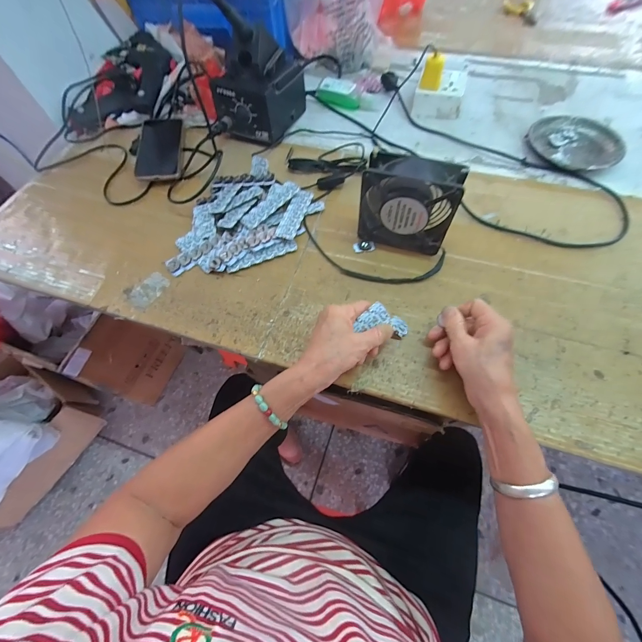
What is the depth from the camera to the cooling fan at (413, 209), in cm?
40.5
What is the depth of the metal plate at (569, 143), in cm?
51.8
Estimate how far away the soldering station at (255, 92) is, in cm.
53.9
